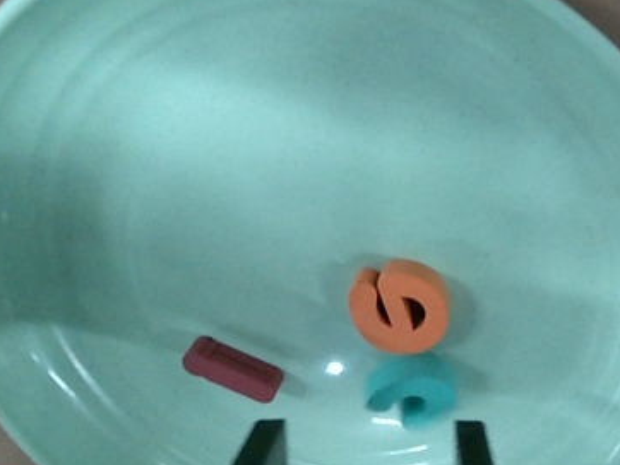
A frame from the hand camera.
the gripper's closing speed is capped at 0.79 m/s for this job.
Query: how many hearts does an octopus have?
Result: an octopus has three hearts.
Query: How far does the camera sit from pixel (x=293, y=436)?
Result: Around 8 inches
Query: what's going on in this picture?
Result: a few small colorful pieces are sitting in a large pale green dish, with the dark tips of a gripper at the bottom edge.
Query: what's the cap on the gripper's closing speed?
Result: it's capped at 0.79 m/s.
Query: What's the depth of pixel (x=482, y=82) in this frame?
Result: Around 6 inches
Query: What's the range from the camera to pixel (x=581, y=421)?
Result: Around 7 inches
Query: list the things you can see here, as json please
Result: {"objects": ["pale green dish", "orange curvy piece", "teal curved piece", "dark red bar-shaped piece", "dark gripper tips"]}
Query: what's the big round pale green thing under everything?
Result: it looks like a plate or a shallow bowl.
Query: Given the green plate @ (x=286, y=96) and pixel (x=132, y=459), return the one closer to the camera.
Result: The green plate @ (x=286, y=96)
